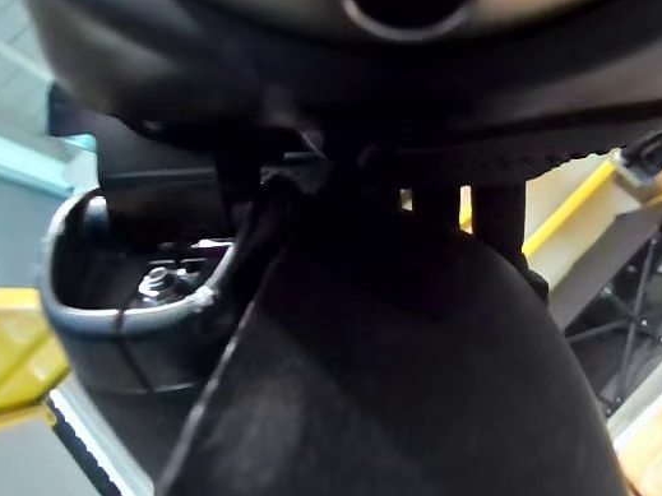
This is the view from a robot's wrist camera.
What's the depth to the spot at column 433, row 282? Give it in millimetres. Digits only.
76

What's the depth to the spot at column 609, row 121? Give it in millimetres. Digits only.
57

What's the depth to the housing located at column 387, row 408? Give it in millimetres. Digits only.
58

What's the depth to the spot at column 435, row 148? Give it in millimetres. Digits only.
62

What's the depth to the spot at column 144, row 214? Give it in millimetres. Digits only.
76

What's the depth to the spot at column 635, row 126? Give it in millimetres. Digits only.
58

